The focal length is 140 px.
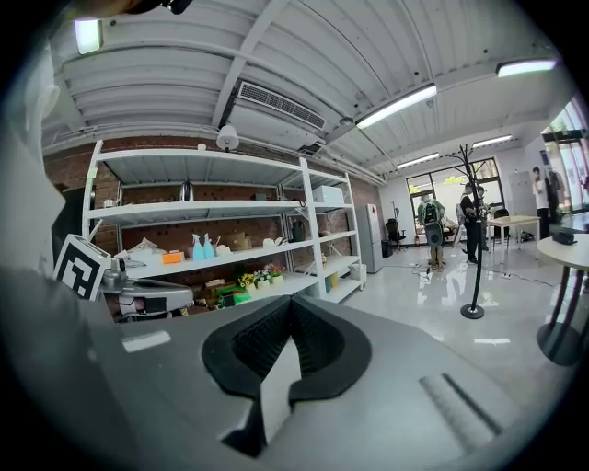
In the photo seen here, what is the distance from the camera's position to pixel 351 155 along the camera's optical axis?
3.20 m

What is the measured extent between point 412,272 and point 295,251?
7.822 feet

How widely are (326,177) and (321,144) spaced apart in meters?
0.88

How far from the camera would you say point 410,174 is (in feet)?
13.30

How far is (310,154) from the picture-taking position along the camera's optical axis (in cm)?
246.9

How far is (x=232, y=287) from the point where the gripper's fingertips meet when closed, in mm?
1385

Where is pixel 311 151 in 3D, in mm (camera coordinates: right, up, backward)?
(300, 1556, -2411)

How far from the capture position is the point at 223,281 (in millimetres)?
1342

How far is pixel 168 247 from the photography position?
1166mm

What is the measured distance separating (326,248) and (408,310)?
163.2cm

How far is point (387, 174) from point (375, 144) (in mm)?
2637

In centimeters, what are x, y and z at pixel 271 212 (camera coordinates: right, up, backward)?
(-29.1, 25.5, -162.5)

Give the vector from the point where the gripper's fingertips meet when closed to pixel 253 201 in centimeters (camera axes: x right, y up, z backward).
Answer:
(-33.6, 31.8, -98.9)

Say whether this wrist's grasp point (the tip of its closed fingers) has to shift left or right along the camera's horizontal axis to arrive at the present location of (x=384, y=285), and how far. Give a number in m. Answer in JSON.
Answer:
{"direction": "right", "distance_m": 1.541}

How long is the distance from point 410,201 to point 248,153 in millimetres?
5494

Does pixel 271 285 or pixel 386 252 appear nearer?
pixel 271 285

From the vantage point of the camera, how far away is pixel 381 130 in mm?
2166

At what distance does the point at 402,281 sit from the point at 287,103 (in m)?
3.21

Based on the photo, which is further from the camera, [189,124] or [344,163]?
[344,163]

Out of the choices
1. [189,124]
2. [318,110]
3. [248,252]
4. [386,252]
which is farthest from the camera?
[386,252]

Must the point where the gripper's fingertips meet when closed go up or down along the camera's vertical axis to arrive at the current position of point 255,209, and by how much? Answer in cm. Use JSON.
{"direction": "up", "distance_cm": 27.6}

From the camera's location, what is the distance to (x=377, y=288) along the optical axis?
2.06 meters

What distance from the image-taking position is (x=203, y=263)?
0.83 metres

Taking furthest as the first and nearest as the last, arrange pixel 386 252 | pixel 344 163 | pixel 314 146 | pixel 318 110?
1. pixel 386 252
2. pixel 344 163
3. pixel 314 146
4. pixel 318 110

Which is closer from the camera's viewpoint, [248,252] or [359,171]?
[248,252]

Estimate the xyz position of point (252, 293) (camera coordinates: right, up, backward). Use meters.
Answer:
(-0.402, -0.566, -1.218)

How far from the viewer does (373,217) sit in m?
2.81
